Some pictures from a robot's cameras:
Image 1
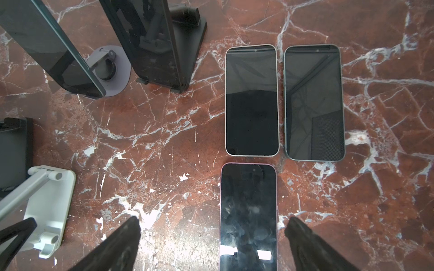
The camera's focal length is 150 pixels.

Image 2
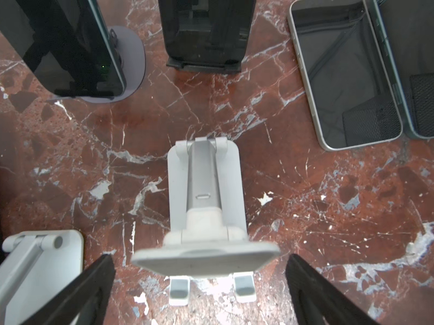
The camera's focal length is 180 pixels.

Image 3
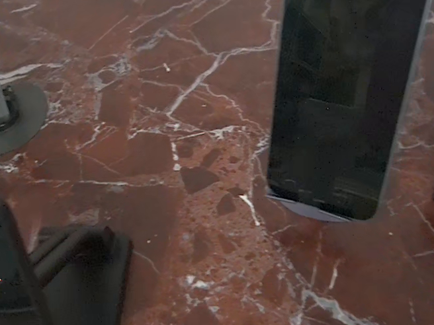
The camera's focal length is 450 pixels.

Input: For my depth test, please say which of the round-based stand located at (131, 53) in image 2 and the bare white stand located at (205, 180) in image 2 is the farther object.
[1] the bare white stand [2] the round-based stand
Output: [2] the round-based stand
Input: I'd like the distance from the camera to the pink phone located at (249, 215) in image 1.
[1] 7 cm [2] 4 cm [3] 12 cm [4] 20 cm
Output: [4] 20 cm
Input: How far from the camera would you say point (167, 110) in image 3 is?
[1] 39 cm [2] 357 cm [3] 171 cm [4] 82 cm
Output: [1] 39 cm
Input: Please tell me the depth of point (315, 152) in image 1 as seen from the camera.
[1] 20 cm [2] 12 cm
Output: [1] 20 cm
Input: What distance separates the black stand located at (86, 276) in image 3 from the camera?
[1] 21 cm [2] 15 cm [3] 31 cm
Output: [3] 31 cm
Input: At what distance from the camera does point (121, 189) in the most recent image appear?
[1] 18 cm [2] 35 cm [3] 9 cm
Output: [2] 35 cm
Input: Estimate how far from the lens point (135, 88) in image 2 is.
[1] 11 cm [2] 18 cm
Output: [2] 18 cm
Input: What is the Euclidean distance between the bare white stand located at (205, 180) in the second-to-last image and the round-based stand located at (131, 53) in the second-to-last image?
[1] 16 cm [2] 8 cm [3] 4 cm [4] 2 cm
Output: [1] 16 cm
